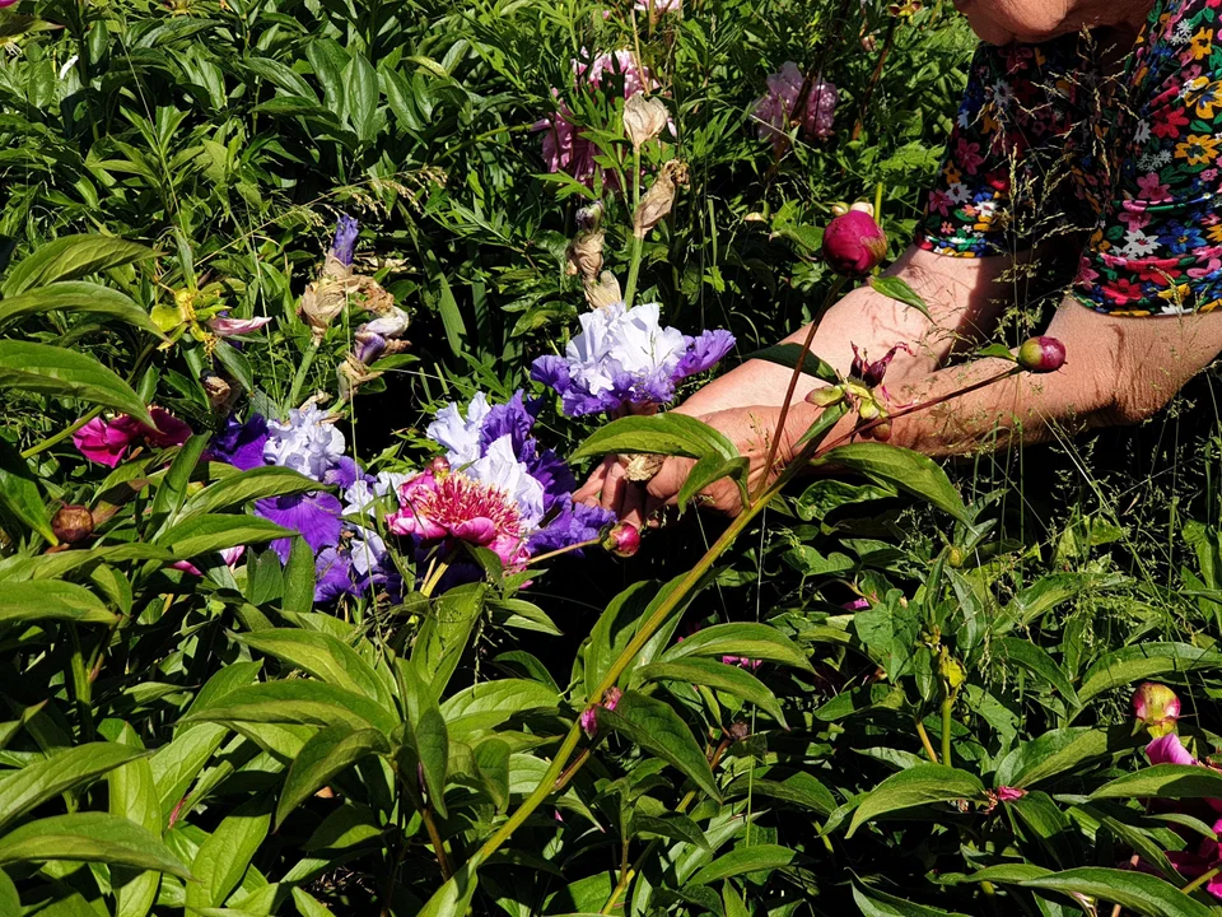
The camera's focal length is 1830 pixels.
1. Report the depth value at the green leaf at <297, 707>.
roughly 38.0 inches
